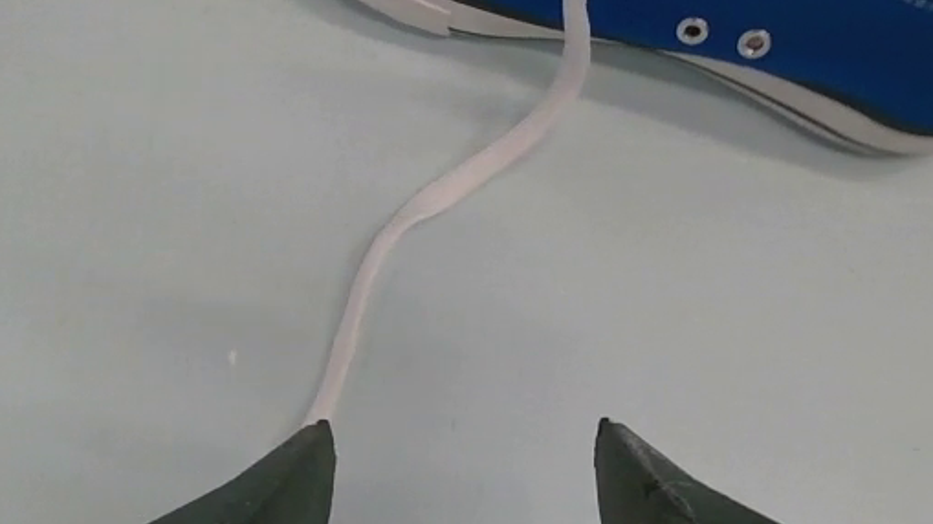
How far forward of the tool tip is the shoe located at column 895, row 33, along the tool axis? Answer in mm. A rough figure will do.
97

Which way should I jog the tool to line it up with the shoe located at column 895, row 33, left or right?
right

